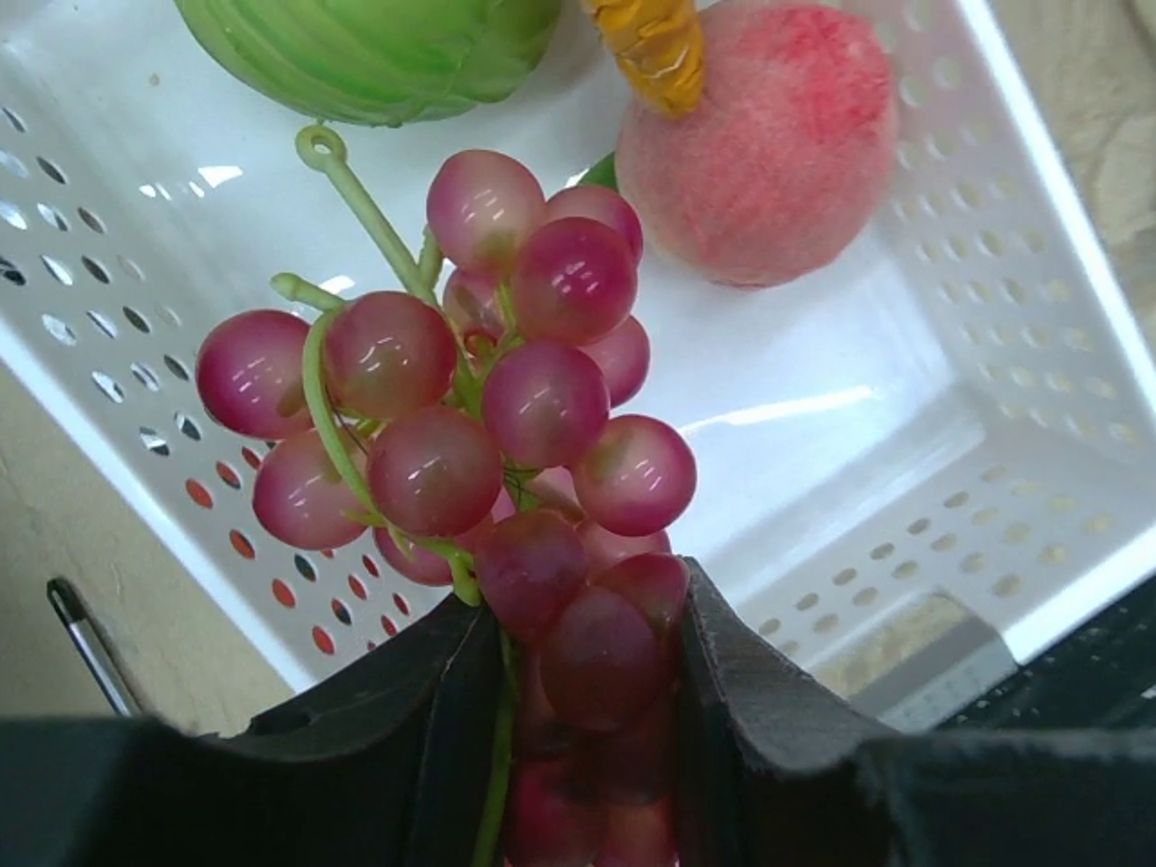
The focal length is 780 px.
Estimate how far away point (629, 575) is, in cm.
11.1
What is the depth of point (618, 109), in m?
0.235
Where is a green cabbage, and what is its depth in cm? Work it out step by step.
Pixel: (360, 62)
Edge pixels: (217, 63), (537, 63)
Apparent span = 537 - 217 = 320 px
Actual span ~ 6.9 cm
Distance = focal length * actual span / apparent span = 780 * 6.9 / 320 = 16.8 cm
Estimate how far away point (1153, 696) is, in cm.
30.4
